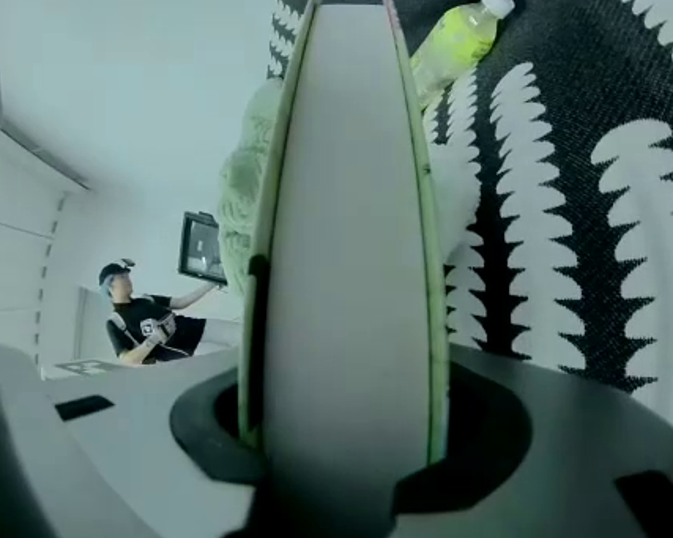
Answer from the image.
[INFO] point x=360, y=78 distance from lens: 7 cm
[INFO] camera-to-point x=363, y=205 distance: 6 cm
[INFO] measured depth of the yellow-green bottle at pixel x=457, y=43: 16 cm
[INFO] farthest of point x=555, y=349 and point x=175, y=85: point x=175, y=85
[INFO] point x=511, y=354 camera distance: 12 cm
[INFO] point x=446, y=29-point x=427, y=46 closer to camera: point x=446, y=29
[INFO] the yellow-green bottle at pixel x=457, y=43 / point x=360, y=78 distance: 22 cm
